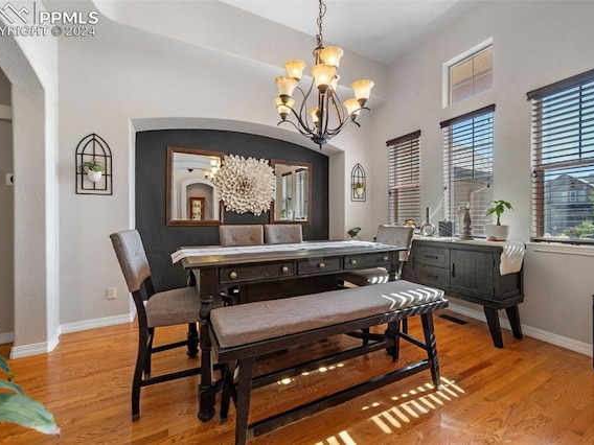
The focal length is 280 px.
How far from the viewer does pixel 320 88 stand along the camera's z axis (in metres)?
2.17

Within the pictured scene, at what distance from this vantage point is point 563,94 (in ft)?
8.10

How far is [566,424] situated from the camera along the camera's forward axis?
1575 millimetres

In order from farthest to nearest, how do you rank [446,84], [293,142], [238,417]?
[293,142], [446,84], [238,417]

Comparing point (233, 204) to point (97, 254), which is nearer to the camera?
point (97, 254)

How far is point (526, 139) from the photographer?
2.70m

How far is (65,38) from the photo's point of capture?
2.84 metres

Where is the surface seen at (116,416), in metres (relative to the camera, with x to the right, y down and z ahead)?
(-1.08, 1.16, 1.68)

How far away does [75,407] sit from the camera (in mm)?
1754

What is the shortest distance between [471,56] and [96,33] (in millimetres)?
4180

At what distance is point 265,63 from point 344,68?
4.11ft

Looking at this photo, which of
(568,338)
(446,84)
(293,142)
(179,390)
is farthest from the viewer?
(293,142)

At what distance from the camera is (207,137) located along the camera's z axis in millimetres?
3977

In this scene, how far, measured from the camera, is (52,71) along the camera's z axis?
2.71 m

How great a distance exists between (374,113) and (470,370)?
12.9ft

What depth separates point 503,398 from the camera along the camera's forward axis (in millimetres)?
1801

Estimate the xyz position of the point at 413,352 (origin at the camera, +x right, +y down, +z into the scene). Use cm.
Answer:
(101, 113, 239)

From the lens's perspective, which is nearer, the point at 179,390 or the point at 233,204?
the point at 179,390

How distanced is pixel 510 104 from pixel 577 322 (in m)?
2.15

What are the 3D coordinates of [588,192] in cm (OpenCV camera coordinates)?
(250, -26, 233)

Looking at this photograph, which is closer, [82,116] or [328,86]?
[328,86]

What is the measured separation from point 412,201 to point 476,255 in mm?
1497

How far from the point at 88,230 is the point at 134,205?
0.61 metres
